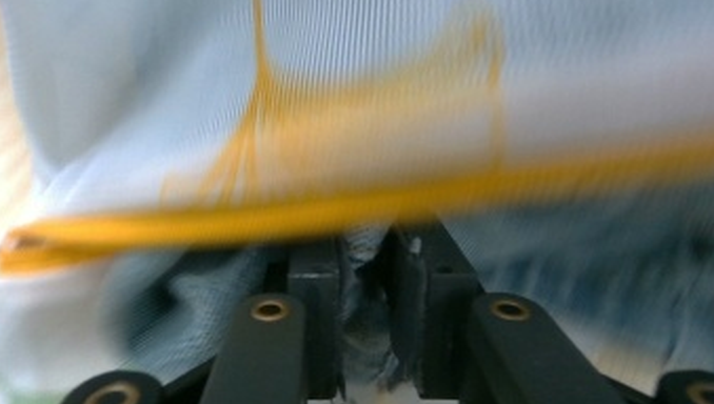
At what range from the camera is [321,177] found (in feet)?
0.284

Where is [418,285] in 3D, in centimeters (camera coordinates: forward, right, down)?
(7.7, 1.0, 1.4)

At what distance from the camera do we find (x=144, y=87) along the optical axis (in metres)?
0.111

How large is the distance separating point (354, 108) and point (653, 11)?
0.199 feet

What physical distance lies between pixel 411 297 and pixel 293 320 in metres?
0.023

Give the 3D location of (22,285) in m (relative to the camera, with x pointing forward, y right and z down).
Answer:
(0.084, -0.065, 0.016)

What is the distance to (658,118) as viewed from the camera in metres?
0.088

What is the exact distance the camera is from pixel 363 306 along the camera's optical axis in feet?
0.319

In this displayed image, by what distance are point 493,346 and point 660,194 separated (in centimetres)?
7.7

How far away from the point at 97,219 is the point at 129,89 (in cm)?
4.3

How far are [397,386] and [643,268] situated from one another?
0.070 meters

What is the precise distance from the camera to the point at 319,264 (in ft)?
0.256

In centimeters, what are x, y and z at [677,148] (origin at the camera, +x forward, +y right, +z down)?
(8.7, 5.8, -1.0)

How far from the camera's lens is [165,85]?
4.29 inches

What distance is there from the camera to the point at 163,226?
0.082m

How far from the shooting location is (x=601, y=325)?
11.5cm

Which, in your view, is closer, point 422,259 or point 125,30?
point 422,259

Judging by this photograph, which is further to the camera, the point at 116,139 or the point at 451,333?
the point at 116,139

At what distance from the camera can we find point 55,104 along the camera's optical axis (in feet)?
0.367

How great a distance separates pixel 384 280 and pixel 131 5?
9.2 cm
